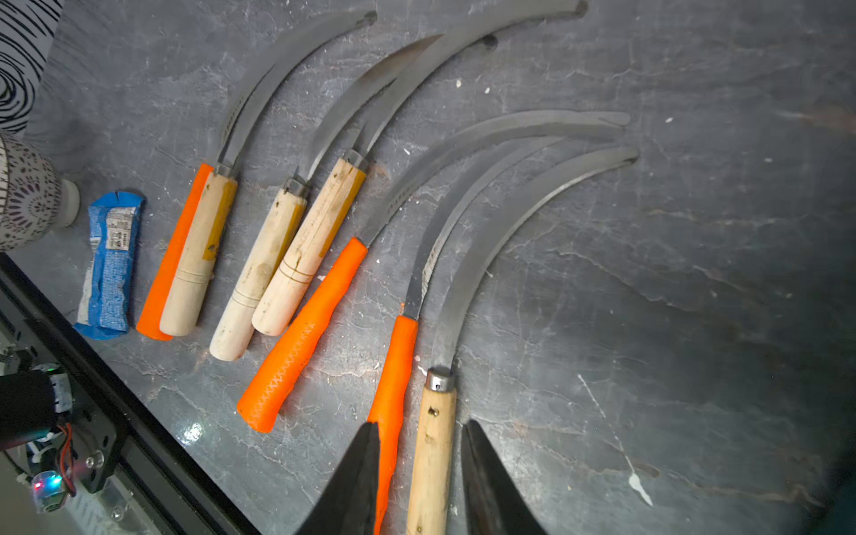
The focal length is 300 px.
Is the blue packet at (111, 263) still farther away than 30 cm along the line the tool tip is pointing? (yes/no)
no

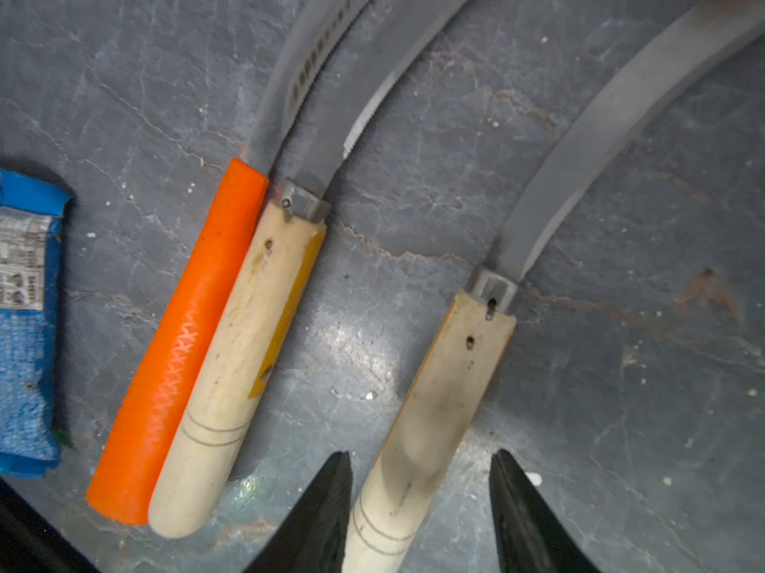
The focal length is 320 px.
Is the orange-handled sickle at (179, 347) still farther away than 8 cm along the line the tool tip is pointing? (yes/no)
no

